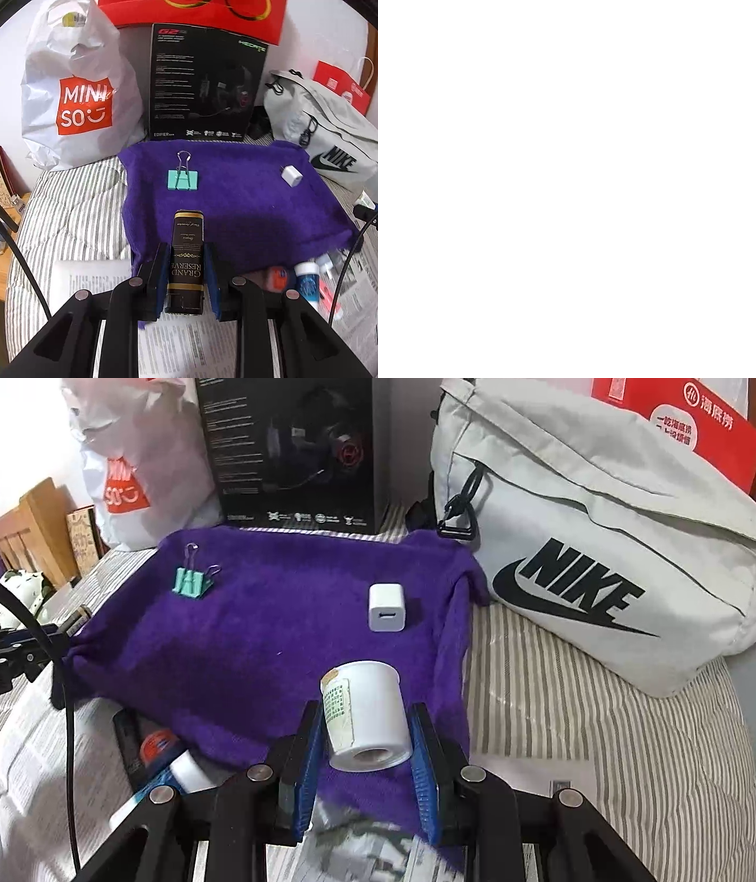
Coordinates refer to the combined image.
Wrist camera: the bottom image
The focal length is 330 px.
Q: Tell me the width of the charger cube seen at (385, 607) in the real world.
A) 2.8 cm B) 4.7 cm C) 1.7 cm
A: A) 2.8 cm
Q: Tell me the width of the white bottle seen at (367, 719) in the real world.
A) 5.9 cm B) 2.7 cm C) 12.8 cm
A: B) 2.7 cm
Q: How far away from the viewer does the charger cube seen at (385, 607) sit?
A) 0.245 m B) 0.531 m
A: A) 0.245 m
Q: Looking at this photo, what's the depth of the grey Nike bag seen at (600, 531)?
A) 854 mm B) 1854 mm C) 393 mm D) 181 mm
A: D) 181 mm
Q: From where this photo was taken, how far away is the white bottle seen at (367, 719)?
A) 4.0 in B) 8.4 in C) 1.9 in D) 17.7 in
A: A) 4.0 in
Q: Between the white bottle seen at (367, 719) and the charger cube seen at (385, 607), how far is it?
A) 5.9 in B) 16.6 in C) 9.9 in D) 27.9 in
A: A) 5.9 in
